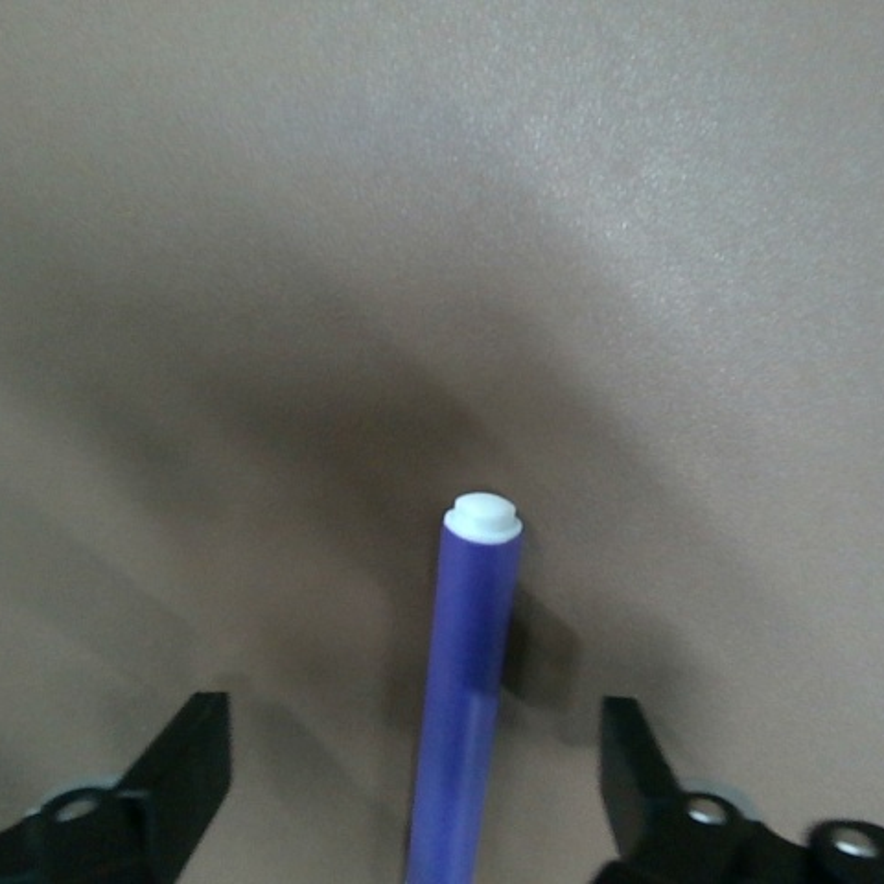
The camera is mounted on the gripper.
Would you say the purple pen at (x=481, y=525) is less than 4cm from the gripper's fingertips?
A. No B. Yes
A
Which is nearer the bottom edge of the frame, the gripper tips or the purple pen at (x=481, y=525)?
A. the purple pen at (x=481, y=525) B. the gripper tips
B
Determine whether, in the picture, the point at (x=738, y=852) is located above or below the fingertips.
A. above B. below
B
